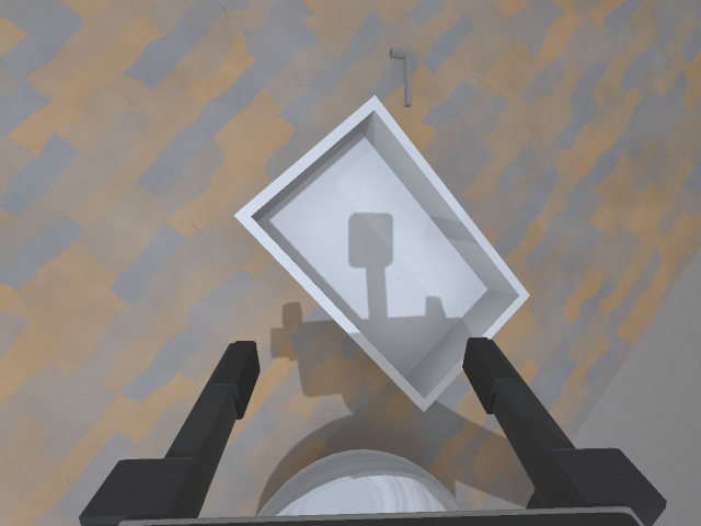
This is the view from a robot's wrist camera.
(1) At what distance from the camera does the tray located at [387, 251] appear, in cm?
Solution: 23.5 centimeters
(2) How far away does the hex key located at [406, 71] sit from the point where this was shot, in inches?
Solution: 9.1 inches
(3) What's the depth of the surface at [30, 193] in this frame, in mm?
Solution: 184 millimeters
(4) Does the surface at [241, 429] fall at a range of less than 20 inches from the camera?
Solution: Yes
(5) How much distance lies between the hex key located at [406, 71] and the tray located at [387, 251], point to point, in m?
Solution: 0.149 meters
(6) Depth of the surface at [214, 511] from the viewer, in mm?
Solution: 216 millimeters
